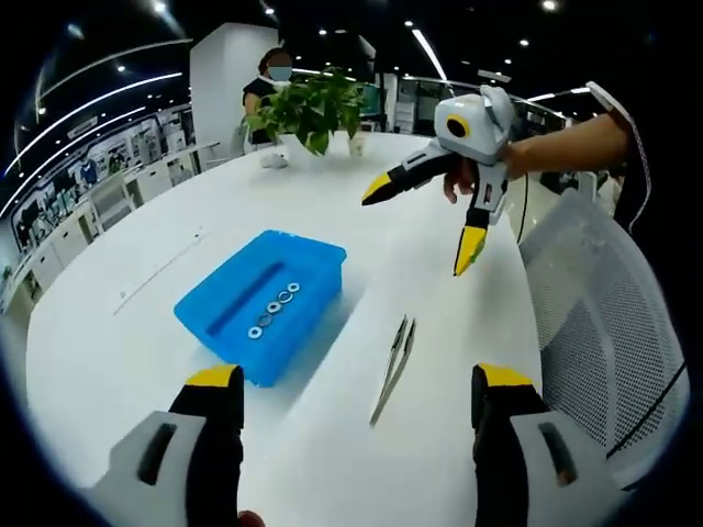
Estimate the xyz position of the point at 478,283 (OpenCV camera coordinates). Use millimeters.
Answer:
(168, 27, 288)

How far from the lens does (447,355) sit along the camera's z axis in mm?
206

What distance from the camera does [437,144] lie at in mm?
245

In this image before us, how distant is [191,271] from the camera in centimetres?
30.1

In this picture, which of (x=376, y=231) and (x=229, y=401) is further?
(x=376, y=231)

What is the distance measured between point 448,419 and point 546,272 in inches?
12.12

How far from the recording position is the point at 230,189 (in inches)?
23.50

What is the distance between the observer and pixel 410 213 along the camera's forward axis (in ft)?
1.474

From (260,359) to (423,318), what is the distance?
0.564ft

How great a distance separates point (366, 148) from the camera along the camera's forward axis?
40.03 inches

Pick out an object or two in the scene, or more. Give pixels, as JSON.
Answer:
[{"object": "mesh chair", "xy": [593, 318]}]

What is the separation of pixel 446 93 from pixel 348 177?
6.752m

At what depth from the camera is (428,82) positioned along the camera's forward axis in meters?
4.829

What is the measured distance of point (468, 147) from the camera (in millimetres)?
199

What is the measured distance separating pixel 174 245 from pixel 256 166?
57.5 centimetres

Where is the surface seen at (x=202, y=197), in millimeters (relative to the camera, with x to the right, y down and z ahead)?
(-467, -204, 571)

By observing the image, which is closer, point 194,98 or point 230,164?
point 230,164

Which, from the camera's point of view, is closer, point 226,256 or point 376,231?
point 226,256
